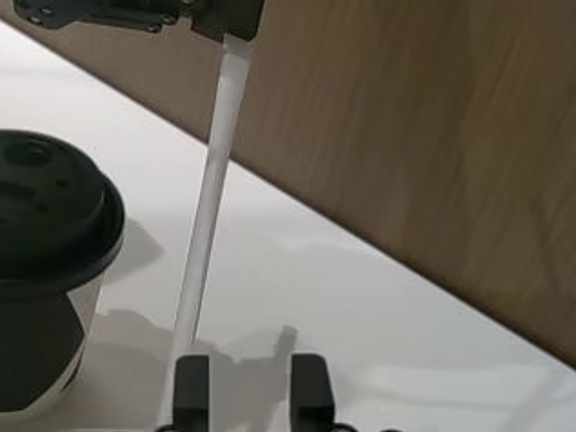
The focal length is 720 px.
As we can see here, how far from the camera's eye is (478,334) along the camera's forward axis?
16.47 inches

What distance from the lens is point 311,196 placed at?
1.576 ft

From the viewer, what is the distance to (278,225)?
45.7cm

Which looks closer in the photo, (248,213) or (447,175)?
(447,175)

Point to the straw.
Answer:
(211, 182)

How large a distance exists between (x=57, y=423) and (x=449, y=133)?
0.256 metres

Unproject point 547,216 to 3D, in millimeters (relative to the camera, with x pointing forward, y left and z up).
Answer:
(393, -135, -1)

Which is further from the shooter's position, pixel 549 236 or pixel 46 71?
pixel 46 71

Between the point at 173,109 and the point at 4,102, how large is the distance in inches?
4.83

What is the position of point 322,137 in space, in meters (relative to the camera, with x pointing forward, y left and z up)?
(0.458, -0.021, 0.050)

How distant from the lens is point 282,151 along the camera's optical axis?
48.1cm

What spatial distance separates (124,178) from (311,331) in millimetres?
165

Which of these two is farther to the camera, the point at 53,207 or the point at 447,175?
the point at 447,175

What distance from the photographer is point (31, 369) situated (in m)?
0.268

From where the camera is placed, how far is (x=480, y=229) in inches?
16.46

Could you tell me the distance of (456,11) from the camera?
1.244 ft

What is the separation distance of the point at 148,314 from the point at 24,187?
130 mm

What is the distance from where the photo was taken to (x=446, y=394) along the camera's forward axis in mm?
377
